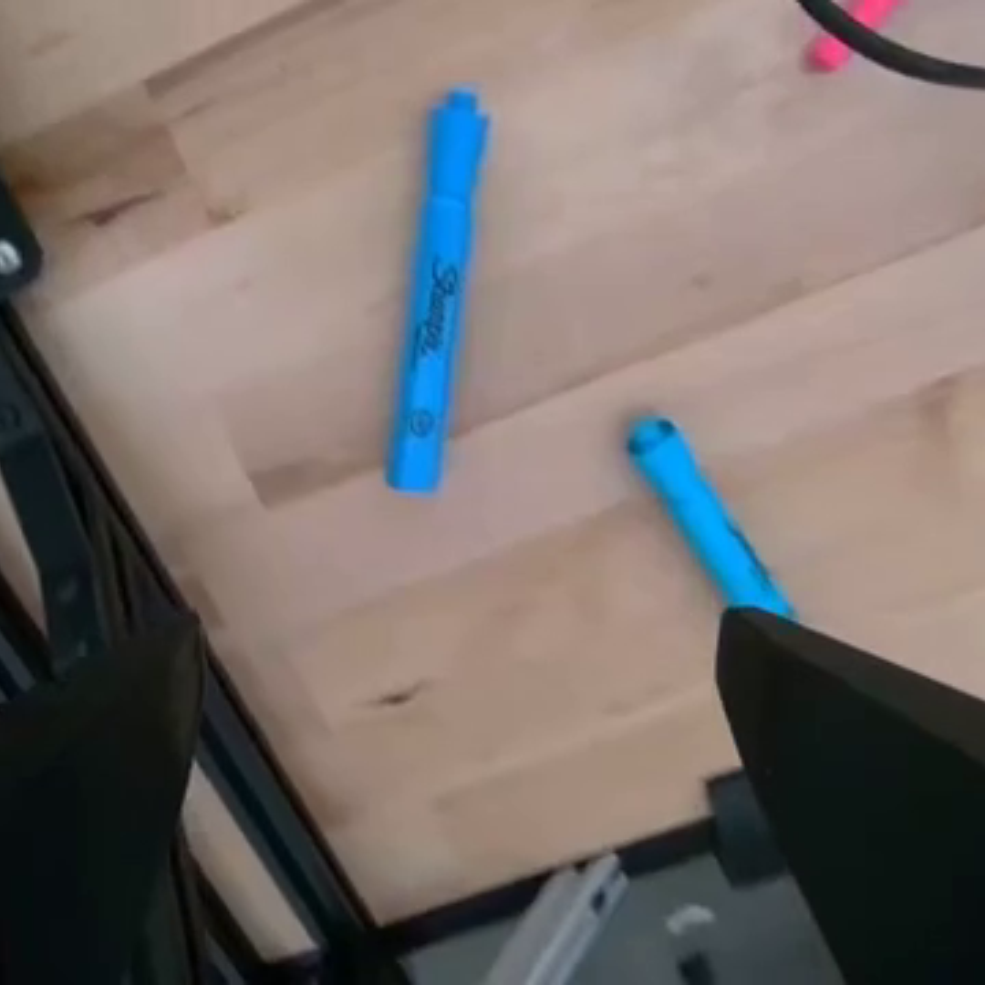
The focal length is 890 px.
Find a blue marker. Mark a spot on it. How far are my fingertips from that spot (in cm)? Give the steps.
Where the fingertips would meet: at (473, 655), depth ~ 11.0 cm
Blue marker: at (458, 124), depth ~ 25.4 cm
Forward = object depth - fingertip depth = 25.4 - 11.0 = 14.4 cm
Right of the fingertips ~ 0.9 cm
Down from the fingertips ~ -12.7 cm
Total distance = sqrt(forward**2 + right**2 + down**2) = sqrt(14.4**2 + 0.9**2 + (-12.7)**2) = 19.2 cm
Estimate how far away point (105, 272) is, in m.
0.28
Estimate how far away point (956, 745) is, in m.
0.07
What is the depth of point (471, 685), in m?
0.34
